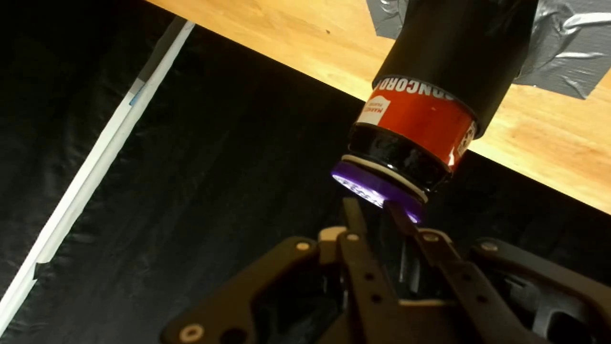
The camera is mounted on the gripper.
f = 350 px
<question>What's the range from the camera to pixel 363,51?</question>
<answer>~359 millimetres</answer>
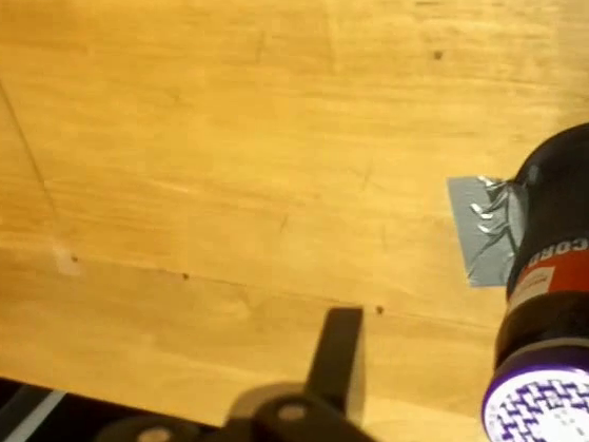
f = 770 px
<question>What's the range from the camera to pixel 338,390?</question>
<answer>~126 millimetres</answer>
